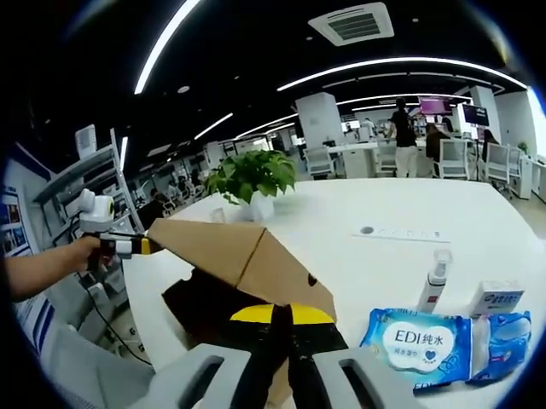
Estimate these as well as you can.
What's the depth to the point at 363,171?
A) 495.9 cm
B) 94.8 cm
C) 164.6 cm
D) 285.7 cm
D
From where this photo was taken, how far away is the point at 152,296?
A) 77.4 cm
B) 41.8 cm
B
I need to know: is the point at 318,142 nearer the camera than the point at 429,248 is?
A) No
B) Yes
A
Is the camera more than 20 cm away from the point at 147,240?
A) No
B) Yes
B
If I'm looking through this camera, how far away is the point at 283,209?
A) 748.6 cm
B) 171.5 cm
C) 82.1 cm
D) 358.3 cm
C
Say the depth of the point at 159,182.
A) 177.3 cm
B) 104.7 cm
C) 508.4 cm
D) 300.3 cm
C
